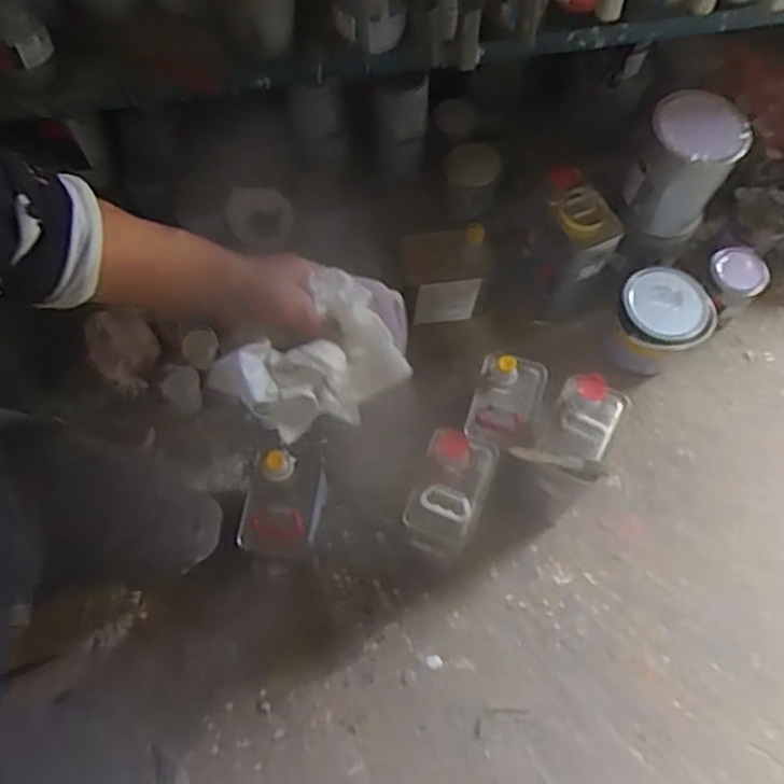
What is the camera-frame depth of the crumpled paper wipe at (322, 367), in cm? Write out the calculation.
Edge pixels: (256, 419), (399, 293)
True size across the line of sight ≈ 16.7 cm
Apparent size = √((399 - 256)² + (419 - 293)²) = 191 px
Focal length ≈ 760 px
Depth = focal length × true size / apparent size = 760 × 16.7 / 191 = 66.5 cm
